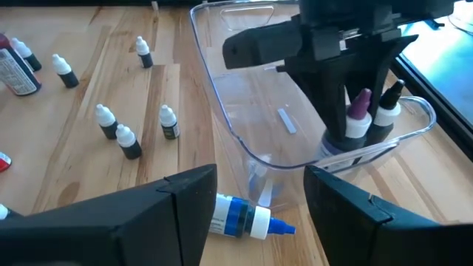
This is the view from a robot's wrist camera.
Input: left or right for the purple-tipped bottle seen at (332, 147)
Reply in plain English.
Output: In this image, the purple-tipped bottle seen at (332, 147) sits on the gripper's right.
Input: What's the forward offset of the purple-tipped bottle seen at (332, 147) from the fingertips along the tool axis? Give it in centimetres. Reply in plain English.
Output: The approach depth from the fingertips to the purple-tipped bottle seen at (332, 147) is about 10.6 centimetres.
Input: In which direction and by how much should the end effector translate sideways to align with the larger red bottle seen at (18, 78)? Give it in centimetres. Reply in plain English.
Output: Measured left/right from the fingertips, the larger red bottle seen at (18, 78) sits 30.0 centimetres left.
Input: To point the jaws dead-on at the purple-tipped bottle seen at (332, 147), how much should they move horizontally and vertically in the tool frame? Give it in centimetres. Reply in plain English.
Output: The in-plane displacement from the gripper axis to the purple-tipped bottle seen at (332, 147) amounts to 7.3 centimetres right and 3.3 centimetres down.
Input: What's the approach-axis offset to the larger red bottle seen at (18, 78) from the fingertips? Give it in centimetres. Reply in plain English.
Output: In the pointing direction, the distance still to close between the jaws and the larger red bottle seen at (18, 78) is 21.8 centimetres.
